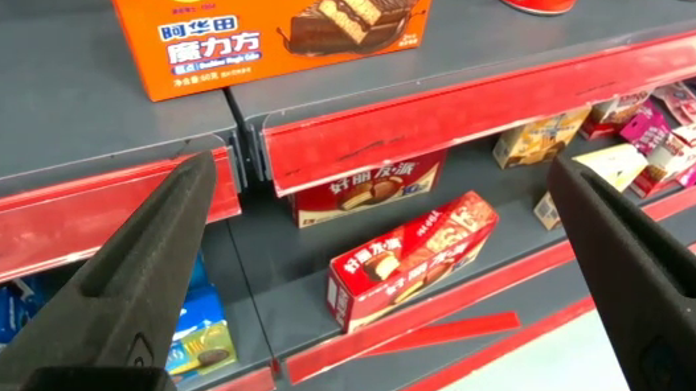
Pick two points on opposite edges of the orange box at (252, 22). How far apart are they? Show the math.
Real size: about 17.5 cm
Edge pixels: (122, 22), (425, 22)
Size in the image = 425 - 122 = 303 px
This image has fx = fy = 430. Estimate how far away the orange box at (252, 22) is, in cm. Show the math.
Distance from the camera = focal length * real size / size in the image = 430 * 17.5 / 303 = 24.8 cm
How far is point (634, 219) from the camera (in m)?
0.095
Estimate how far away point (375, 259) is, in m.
0.537
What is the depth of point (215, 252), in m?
0.652
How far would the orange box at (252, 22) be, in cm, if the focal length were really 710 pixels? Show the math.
Distance from the camera = focal length * real size / size in the image = 710 * 17.5 / 303 = 41.0 cm
